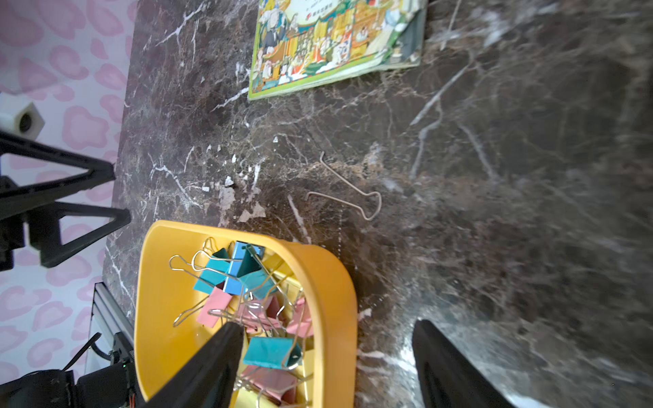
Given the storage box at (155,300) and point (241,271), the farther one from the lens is the storage box at (155,300).
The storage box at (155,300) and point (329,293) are two hundred twenty-four millimetres apart.
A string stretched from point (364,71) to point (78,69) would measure six hundred eighty-nine millimetres.
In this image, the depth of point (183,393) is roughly sixty millimetres.
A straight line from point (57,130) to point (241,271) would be six hundred seventeen millimetres long.
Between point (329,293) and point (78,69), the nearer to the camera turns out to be point (329,293).
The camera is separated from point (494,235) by one hundred twenty-eight millimetres.
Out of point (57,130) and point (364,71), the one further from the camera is point (57,130).
